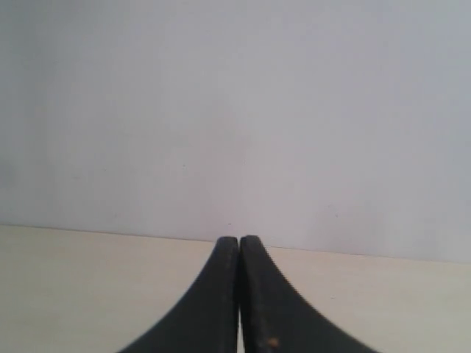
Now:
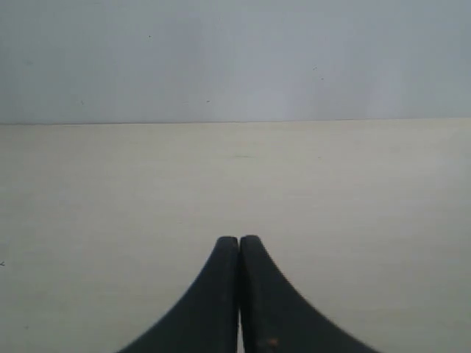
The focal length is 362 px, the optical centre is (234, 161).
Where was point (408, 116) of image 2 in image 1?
[422, 257]
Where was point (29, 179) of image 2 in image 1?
[61, 294]
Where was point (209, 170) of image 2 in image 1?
hidden
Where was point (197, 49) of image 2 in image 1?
[226, 180]
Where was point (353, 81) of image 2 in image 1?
[368, 220]
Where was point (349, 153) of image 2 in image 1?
[364, 295]
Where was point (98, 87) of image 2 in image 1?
[134, 203]
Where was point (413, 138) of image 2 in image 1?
[427, 284]
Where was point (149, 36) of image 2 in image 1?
[186, 166]
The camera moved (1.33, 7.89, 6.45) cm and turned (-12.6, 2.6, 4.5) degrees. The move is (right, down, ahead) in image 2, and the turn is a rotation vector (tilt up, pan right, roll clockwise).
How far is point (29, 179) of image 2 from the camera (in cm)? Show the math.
Same point in image 1: (61, 294)
Lens distortion: small
Corrected for the turn = (61, 294) rotated by (12.6, -2.6, -4.5) degrees = (59, 224)
Disparity in y = 224 - 179 = 45 px
Pixels from centre = 224 - 161 = 63 px
Depth = (focal length × move down - pixels from centre × move ahead) / disparity = (362 × 7.89 - 63 × 6.45) / 45 = (2856.18 - 406.35) / 45 = 2449.83 / 45 = 54.4 cm
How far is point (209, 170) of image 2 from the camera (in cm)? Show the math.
Same point in image 1: hidden, so can't triangulate
Depth by eye ≈ 54.7 cm
